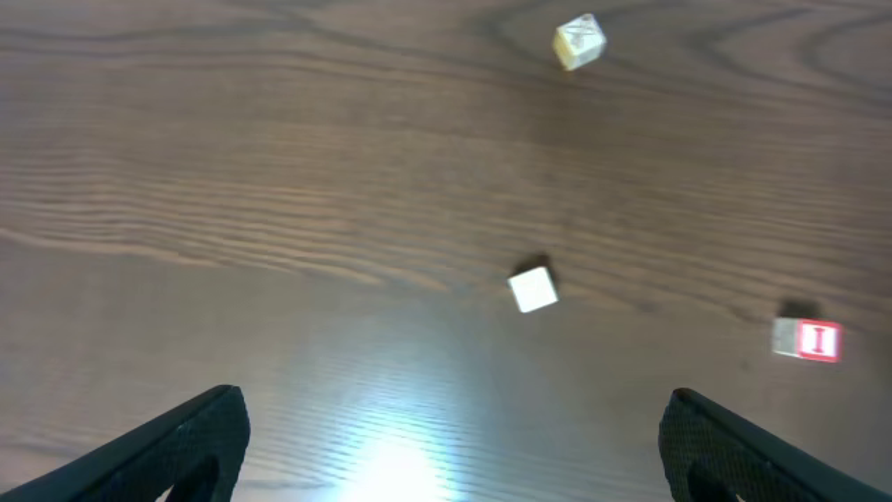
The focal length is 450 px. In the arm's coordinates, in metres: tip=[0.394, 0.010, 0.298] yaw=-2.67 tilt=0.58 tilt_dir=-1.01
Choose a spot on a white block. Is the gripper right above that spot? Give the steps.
White block: at (531, 285)
Spot straight below the gripper: (466, 332)
Error right in the picture ≈ 0.054 m
Error up in the picture ≈ 0.041 m
Picture right, in the arm's axes = (cos(yaw), sin(yaw)) = (cos(-2.67), sin(-2.67)) = (-0.891, -0.454)
Picture up, in the arm's axes = (-sin(yaw), cos(yaw)) = (0.454, -0.891)
Move = error right × picture right + error up × picture up = 0.054 × (-0.891, -0.454) + 0.041 × (0.454, -0.891) = (-0.029, -0.061) m
Target = tip + move = (0.394, 0.010) + (-0.029, -0.061) = (0.365, -0.051) m
Length of the move = √((-0.029)² + (-0.061)²) = 0.068 m
Lined up (within 0.02 m)? 0.068 ≥ 0.02, so no
